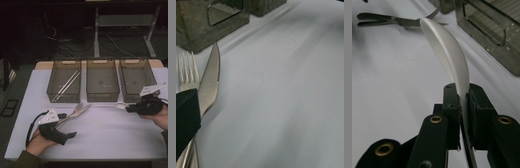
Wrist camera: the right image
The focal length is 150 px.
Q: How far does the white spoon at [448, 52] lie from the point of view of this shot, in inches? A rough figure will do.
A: about 4 in
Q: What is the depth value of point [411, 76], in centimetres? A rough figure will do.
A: about 24 cm
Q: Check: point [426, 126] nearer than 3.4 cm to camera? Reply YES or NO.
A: NO
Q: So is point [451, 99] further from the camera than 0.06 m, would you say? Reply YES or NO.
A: YES
